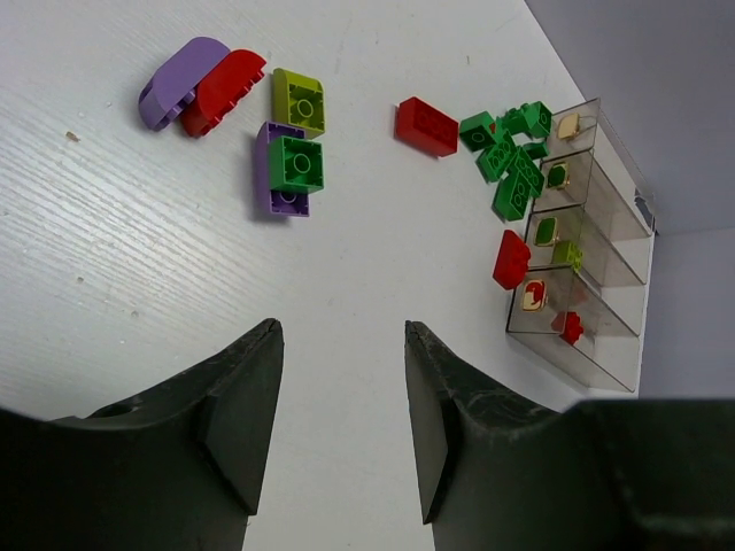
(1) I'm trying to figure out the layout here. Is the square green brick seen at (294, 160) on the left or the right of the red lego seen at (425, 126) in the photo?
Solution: left
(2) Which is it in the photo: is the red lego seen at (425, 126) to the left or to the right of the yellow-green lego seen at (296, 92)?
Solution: right
